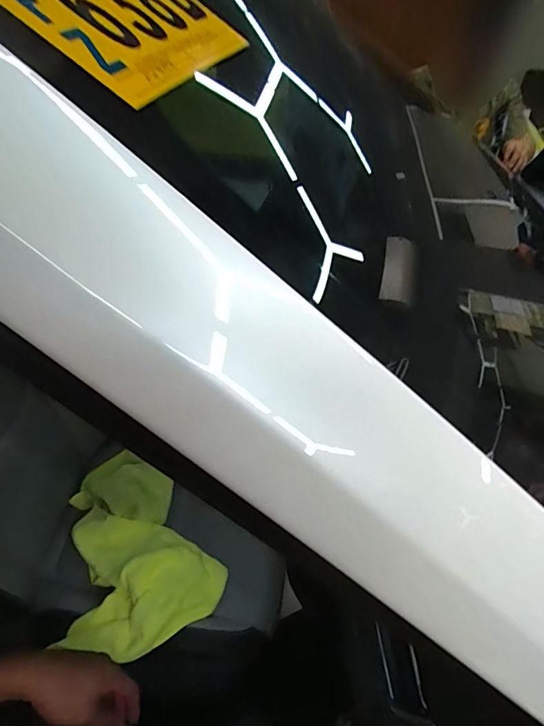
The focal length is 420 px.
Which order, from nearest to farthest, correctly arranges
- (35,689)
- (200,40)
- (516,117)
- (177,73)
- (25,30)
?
(25,30), (177,73), (200,40), (35,689), (516,117)

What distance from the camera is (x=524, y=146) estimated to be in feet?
4.66

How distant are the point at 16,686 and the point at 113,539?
409mm

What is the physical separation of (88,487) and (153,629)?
0.38 m

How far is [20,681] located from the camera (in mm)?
400

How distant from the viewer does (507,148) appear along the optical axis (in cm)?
140.4

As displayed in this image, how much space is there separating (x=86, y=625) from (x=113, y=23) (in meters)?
0.79

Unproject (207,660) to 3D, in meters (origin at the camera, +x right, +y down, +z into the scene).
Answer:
(-0.148, 0.689, 0.918)

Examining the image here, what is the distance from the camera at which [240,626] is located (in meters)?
0.70

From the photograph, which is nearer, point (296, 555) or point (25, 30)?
point (25, 30)

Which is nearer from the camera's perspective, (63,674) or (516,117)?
(63,674)

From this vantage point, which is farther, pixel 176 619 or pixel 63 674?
pixel 176 619

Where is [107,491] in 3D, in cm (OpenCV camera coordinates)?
(-36.7, 29.3, 91.1)

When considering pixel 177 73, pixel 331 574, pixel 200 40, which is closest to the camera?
pixel 177 73

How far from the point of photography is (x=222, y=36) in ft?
0.83

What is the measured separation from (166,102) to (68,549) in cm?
87.2

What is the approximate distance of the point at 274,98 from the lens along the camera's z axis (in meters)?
1.75

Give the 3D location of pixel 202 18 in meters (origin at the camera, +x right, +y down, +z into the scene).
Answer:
(-0.040, -0.192, 0.254)

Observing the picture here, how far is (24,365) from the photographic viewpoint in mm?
766

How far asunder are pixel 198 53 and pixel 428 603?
28.4cm

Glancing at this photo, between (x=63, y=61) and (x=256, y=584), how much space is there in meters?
0.83

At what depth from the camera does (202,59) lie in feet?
0.76

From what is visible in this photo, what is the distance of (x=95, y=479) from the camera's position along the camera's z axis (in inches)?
36.72
